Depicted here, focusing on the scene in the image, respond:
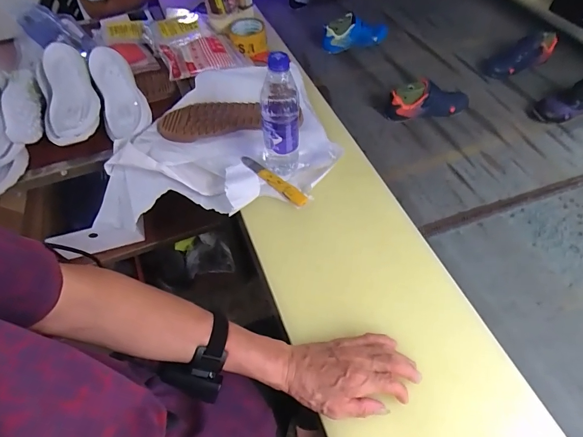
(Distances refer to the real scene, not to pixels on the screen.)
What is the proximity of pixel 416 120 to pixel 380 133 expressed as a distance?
0.336 ft

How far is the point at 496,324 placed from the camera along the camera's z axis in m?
0.576

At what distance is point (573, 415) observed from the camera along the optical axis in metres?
0.504

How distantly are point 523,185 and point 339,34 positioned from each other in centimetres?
57.2

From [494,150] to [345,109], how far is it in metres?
0.337

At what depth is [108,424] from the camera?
0.938ft

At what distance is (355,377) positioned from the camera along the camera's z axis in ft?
1.362

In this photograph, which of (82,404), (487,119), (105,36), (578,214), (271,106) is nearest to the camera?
(82,404)

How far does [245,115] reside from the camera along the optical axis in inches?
28.70

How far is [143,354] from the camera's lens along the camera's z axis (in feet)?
1.287

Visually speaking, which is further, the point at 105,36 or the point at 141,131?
the point at 105,36

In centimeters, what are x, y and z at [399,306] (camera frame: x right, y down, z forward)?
(16.2, 13.3, 54.1)

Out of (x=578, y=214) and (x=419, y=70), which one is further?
(x=419, y=70)

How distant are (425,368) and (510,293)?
0.223 metres

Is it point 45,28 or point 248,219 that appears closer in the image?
point 248,219

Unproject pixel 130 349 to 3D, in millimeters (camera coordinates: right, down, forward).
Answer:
(-173, 141, 386)

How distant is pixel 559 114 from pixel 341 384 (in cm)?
84.1

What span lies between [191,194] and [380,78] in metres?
0.623

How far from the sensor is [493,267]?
2.022 ft

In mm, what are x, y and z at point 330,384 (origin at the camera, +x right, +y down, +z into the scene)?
(46, 194, 420)

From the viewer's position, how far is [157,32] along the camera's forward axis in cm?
87.0

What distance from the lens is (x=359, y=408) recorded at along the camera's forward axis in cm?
42.9

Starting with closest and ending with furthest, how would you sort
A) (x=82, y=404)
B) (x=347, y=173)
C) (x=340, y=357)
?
(x=82, y=404) < (x=340, y=357) < (x=347, y=173)
